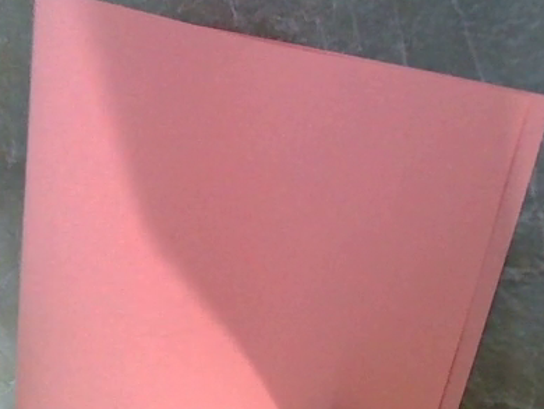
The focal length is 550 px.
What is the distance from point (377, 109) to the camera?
7.6 centimetres

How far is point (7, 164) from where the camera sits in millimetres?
194

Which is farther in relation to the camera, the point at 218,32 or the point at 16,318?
the point at 16,318

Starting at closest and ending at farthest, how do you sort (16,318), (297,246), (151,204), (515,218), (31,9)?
1. (515,218)
2. (297,246)
3. (151,204)
4. (31,9)
5. (16,318)

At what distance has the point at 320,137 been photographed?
8.4 cm

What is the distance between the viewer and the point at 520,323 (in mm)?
64

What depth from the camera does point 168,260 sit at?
0.376ft

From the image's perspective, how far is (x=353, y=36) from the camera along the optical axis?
3.16 inches

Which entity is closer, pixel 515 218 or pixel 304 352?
pixel 515 218

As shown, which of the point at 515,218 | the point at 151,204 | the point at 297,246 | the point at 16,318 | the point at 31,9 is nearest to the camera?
the point at 515,218

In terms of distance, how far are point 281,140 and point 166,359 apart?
0.194 feet

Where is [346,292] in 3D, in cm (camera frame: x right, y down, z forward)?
(1.1, 1.3, 8.2)

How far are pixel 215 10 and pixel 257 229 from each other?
1.63 inches

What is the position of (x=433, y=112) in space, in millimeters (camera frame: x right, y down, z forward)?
(21, -12, 71)

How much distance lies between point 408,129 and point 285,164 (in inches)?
0.89

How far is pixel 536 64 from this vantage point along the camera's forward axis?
0.200 feet

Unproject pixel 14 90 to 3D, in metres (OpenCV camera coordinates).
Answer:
(-0.079, -0.035, 0.181)

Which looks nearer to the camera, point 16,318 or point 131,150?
point 131,150

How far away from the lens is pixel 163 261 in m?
0.116

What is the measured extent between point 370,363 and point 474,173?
1.29 inches

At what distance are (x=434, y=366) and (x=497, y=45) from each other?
43 mm

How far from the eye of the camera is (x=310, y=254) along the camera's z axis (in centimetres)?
8.6
